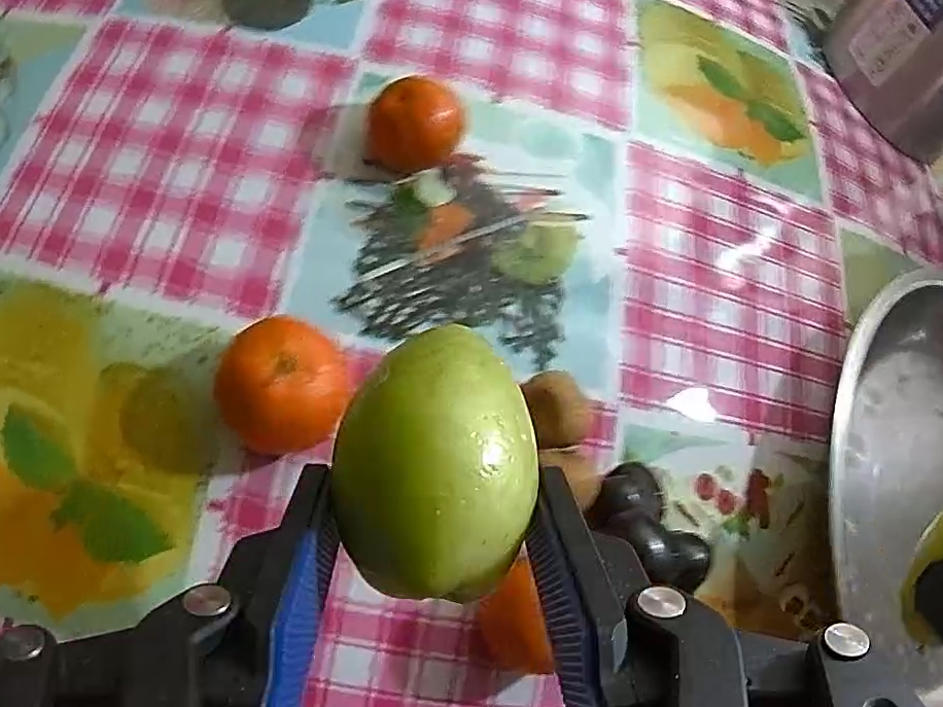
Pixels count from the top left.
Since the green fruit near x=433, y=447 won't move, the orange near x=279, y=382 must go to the right in the image to meet it.
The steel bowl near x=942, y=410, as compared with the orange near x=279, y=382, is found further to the right in the image.
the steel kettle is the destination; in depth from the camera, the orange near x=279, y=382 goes farther
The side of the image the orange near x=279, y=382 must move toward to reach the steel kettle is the right.
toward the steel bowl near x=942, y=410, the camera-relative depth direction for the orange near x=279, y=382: farther
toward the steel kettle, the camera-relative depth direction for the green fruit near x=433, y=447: farther
